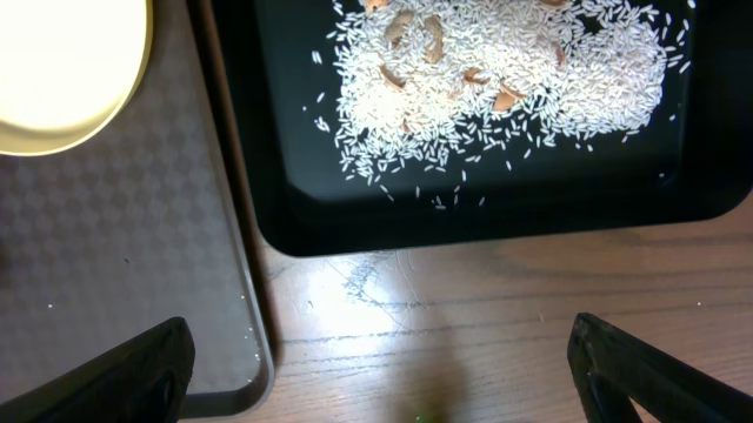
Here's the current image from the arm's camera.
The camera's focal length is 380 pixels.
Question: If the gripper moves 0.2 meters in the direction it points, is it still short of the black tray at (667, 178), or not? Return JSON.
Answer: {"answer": false}

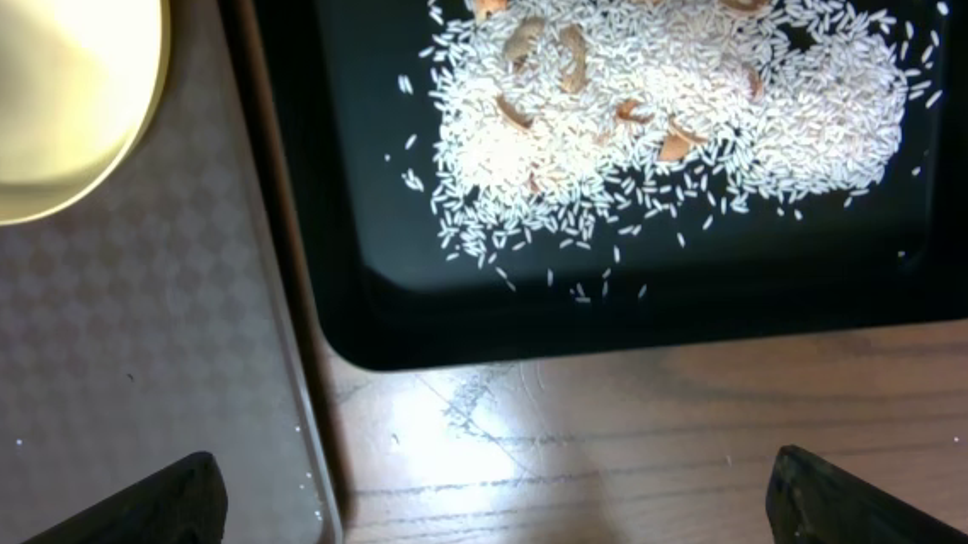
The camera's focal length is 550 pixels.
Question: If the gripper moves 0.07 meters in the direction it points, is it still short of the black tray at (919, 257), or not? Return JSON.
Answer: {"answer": true}

